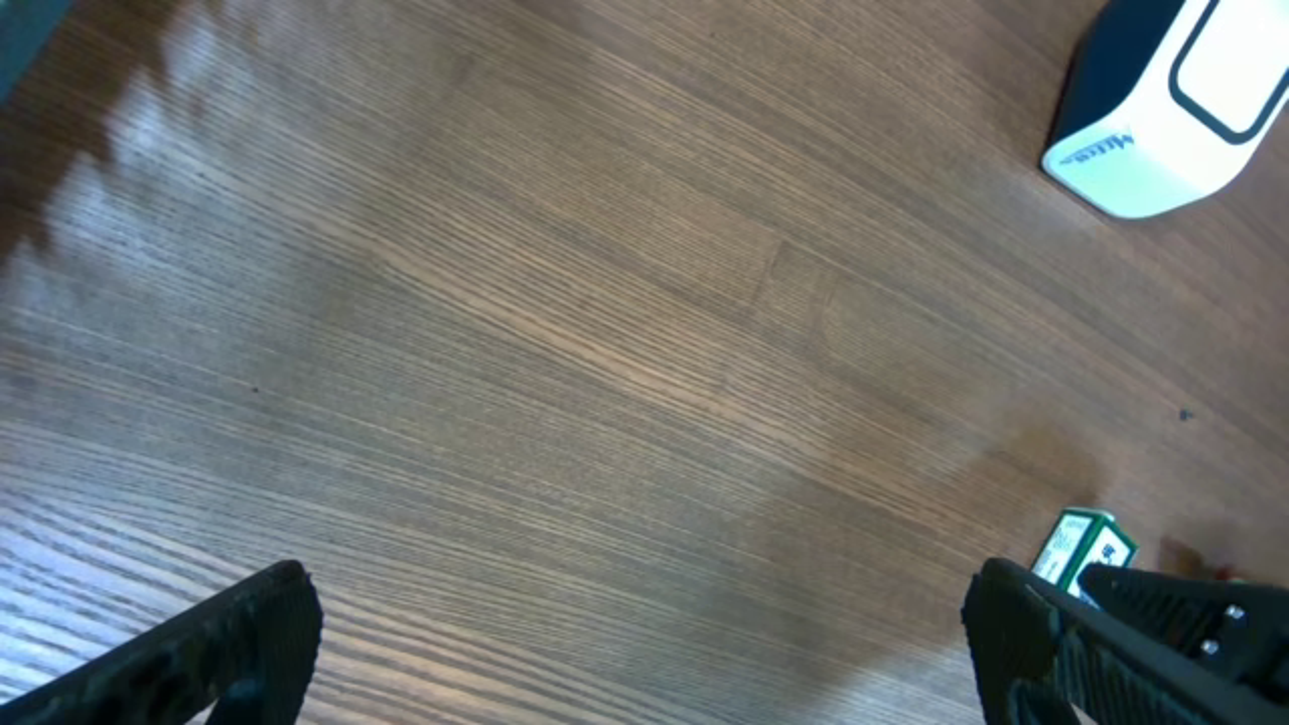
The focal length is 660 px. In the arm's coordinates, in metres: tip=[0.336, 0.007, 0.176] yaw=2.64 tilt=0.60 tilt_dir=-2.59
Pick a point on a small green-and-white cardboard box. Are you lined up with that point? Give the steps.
Small green-and-white cardboard box: pixel (1090, 540)
Spot straight below the gripper: (497, 467)
Gap right in the picture: about 0.327 m
Gap up in the picture: about -0.047 m
Picture right, in the arm's axes = (cos(yaw), sin(yaw)) = (cos(2.64), sin(2.64)) = (-0.877, 0.481)
Picture up, in the arm's axes = (-sin(yaw), cos(yaw)) = (-0.481, -0.877)
Move = gap right * picture right + gap up * picture up = 0.327 * (-0.877, 0.481) + (-0.047) * (-0.481, -0.877) = (-0.264, 0.199) m
Target = tip + move = (0.336, 0.007) + (-0.264, 0.199) = (0.072, 0.206) m
Length of the move = sqrt((-0.264)^2 + 0.199^2) = 0.331 m
Lined up (within 0.02 m)? 0.331 >= 0.02, so no
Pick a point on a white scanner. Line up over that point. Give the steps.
White scanner: pixel (1179, 71)
Spot straight below the gripper: (497, 467)
Gap right in the picture: about 0.324 m
Gap up in the picture: about 0.198 m
Picture right, in the arm's axes = (cos(yaw), sin(yaw)) = (cos(2.64), sin(2.64)) = (-0.877, 0.481)
Picture up, in the arm's axes = (-sin(yaw), cos(yaw)) = (-0.481, -0.877)
Move = gap right * picture right + gap up * picture up = 0.324 * (-0.877, 0.481) + 0.198 * (-0.481, -0.877) = (-0.379, -0.018) m
Target = tip + move = (0.336, 0.007) + (-0.379, -0.018) = (-0.043, -0.011) m
Length of the move = sqrt((-0.379)^2 + (-0.018)^2) = 0.379 m
Lined up before the move (within 0.02 m)? 0.379 >= 0.02, so no
